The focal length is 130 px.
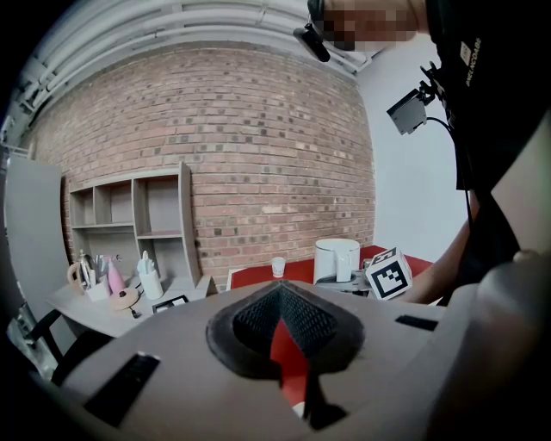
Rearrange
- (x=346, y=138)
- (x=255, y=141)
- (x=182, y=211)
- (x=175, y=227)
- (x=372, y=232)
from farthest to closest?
1. (x=372, y=232)
2. (x=346, y=138)
3. (x=255, y=141)
4. (x=175, y=227)
5. (x=182, y=211)

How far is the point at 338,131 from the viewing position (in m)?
0.86

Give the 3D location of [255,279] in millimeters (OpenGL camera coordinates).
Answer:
(-110, -304, -610)

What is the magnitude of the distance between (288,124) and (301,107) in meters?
0.20

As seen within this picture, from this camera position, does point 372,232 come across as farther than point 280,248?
Yes

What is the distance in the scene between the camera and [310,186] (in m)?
0.82

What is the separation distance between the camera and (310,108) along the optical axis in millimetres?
769

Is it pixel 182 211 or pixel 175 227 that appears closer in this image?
pixel 182 211

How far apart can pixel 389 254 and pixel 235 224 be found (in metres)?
0.68

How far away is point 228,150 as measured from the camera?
0.65m

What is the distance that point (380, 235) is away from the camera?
102.3cm

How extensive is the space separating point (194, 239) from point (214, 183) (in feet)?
1.07

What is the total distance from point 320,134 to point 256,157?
511mm

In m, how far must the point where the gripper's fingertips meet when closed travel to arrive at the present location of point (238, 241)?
0.65

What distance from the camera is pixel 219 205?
0.67 metres

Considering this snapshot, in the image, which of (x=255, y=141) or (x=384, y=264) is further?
(x=255, y=141)

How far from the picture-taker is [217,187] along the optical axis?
65.3cm

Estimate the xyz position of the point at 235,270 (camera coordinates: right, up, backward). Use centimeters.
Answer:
(-23.7, -29.7, -69.2)

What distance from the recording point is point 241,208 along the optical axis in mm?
705

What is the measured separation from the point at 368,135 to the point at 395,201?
2.222 ft

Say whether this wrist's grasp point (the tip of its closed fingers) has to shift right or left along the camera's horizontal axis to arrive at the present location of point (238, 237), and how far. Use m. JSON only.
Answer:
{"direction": "left", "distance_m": 0.225}

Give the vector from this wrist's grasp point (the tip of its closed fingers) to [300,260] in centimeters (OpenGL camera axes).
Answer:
(14.7, -23.2, -74.4)

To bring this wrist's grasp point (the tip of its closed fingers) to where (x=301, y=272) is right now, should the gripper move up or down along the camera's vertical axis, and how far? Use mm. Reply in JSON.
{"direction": "down", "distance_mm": 248}

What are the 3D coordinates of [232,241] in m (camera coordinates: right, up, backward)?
(-0.250, -0.130, -0.707)

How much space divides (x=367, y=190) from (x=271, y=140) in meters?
0.91

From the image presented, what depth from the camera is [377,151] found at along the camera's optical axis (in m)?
0.97

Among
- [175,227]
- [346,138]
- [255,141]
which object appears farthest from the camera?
[346,138]
